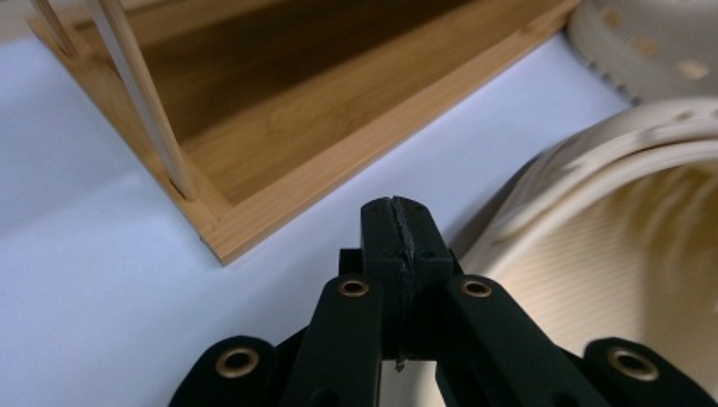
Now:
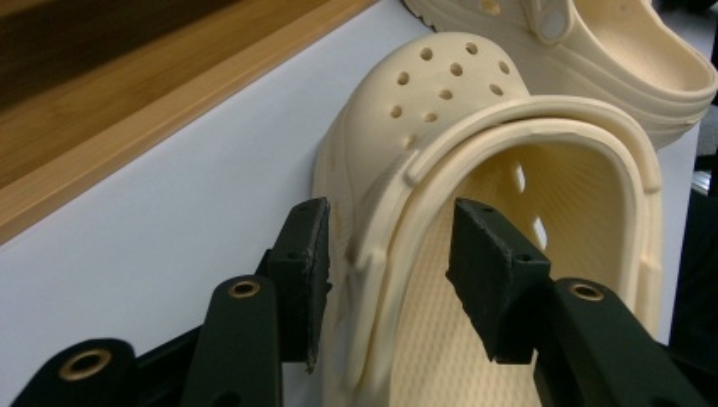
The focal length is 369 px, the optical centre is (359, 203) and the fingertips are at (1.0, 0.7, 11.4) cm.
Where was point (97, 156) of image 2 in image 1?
[316, 181]
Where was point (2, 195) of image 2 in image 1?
[240, 211]
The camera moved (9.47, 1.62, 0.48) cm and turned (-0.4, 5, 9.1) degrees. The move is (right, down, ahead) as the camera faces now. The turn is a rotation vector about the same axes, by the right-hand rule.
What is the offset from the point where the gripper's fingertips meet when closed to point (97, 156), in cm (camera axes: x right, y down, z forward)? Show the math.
In image 1: (316, 181)
Lens distortion: small
With the camera's turn undone = (316, 181) rotated by (0.4, -5, -9.1) degrees = (280, 188)
Shift in x = 280 - 97 = 183 px
Pixels from centre = 280 - 359 = -79 px
Depth = (focal length * move right - pixels from centre * move ahead) / shift = (369 * 9.47 - (-79) * 0.48) / 183 = (3494.43 - (-37.92)) / 183 = 3532.35 / 183 = 19.3 cm
Right of the camera: about -13.9 cm
Down from the camera: about -2.5 cm
From the fingertips = (right, down, depth) - fingertips = (-13.9, -2.5, 19.3) - (1.0, 0.7, 11.4) = (-14.9, -3.2, 7.9) cm
If I closed now, would that point be between the fingertips? no
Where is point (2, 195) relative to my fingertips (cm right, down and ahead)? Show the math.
In image 1: (240, 211)
Lens distortion: small
With the camera's turn undone = (240, 211) rotated by (0.4, -5, -9.1) degrees = (206, 231)
Shift in x = 206 - 2 = 204 px
Pixels from centre = 206 - 359 = -153 px
Depth = (focal length * move right - pixels from centre * move ahead) / shift = (369 * 9.47 - (-153) * 0.48) / 204 = (3494.43 - (-73.44)) / 204 = 3567.87 / 204 = 17.5 cm
Right of the camera: about -17.1 cm
Down from the camera: about -0.4 cm
From the fingertips = (right, down, depth) - fingertips = (-17.1, -0.4, 17.5) - (1.0, 0.7, 11.4) = (-18.1, -1.1, 6.1) cm
If I closed now, would that point be between the fingertips? no
